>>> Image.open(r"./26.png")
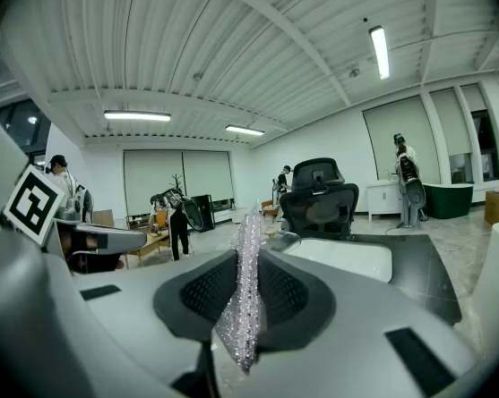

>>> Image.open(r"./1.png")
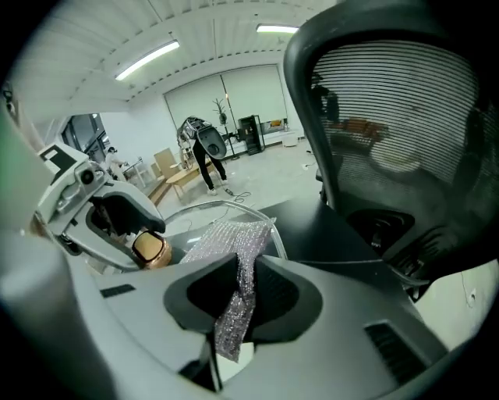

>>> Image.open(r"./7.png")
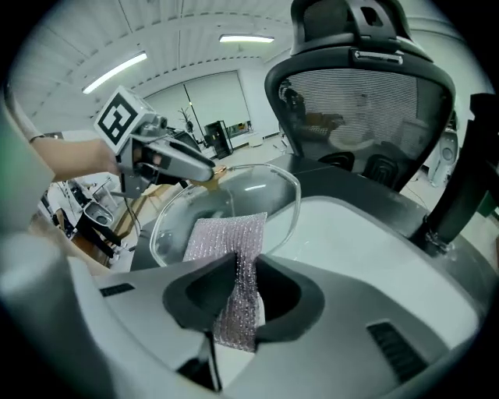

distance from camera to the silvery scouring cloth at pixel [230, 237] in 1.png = 0.13 m
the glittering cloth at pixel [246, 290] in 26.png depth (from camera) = 0.10 m
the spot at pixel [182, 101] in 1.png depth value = 2.59 m
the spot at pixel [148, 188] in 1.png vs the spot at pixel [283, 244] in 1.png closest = The spot at pixel [283, 244] in 1.png
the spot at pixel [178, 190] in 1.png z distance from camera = 2.42 m
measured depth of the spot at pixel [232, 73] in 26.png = 1.62 m
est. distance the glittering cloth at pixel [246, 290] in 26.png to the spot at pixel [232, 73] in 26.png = 2.57 m
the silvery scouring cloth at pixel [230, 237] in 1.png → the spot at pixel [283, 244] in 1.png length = 0.08 m
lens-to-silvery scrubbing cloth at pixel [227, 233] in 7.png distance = 0.12 m
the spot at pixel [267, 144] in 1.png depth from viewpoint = 3.48 m
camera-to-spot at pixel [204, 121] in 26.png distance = 3.05 m
